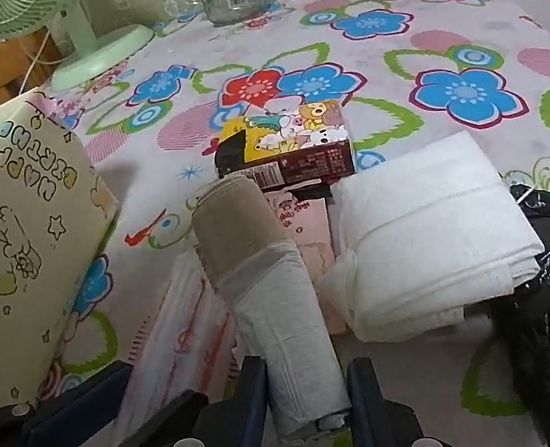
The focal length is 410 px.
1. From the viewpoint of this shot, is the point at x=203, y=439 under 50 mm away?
No.
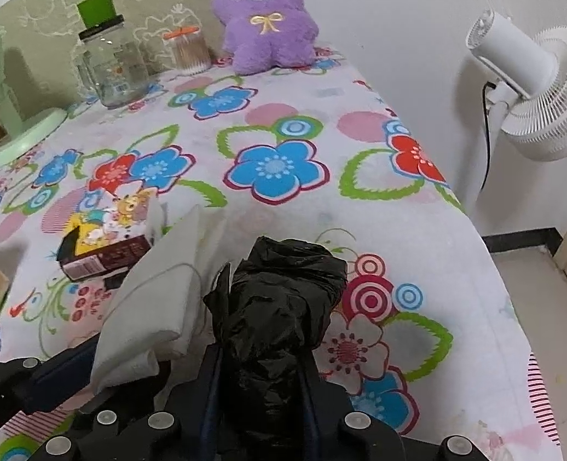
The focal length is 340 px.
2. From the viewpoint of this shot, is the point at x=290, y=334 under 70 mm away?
No.
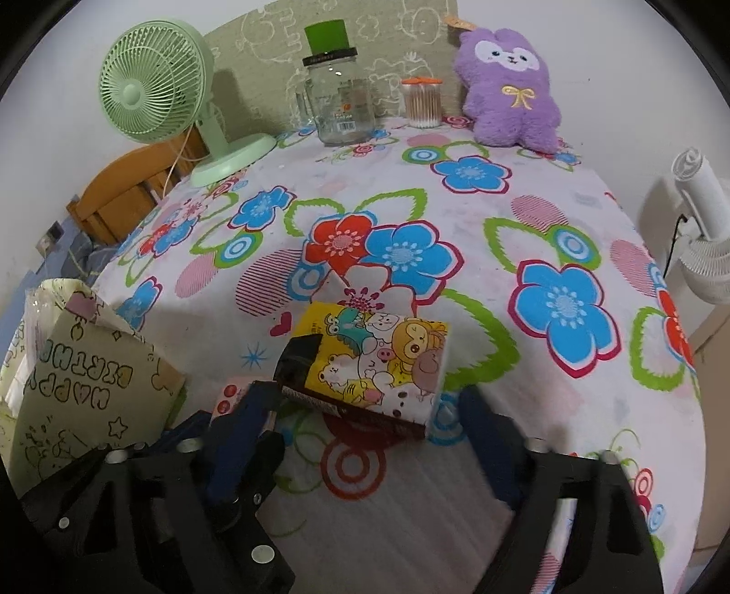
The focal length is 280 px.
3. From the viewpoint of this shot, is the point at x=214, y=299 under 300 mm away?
Yes.
